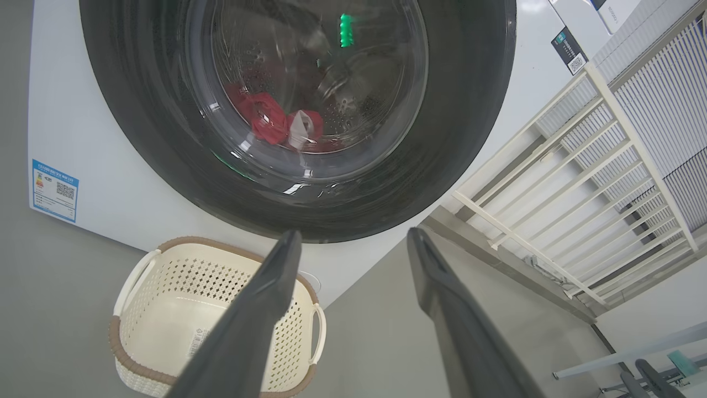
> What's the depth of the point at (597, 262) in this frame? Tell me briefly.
The estimated depth of the point at (597, 262) from the camera is 87.4 inches.
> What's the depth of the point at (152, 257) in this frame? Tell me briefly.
The estimated depth of the point at (152, 257) from the camera is 15.8 inches.
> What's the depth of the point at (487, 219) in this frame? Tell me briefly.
The estimated depth of the point at (487, 219) from the camera is 72.1 inches.
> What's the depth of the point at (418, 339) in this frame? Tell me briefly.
The estimated depth of the point at (418, 339) from the camera is 35.2 inches.
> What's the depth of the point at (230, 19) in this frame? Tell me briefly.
The estimated depth of the point at (230, 19) from the camera is 14.9 inches.
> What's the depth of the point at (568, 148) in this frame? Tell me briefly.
The estimated depth of the point at (568, 148) from the camera is 62.9 inches.
